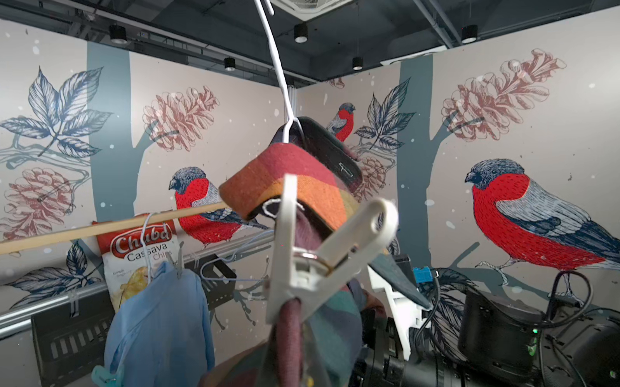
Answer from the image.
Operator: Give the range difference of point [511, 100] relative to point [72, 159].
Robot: 145mm
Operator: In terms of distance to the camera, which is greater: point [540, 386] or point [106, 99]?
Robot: Point [106, 99]
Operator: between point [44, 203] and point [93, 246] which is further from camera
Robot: Point [93, 246]
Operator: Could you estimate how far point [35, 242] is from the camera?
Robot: 276mm
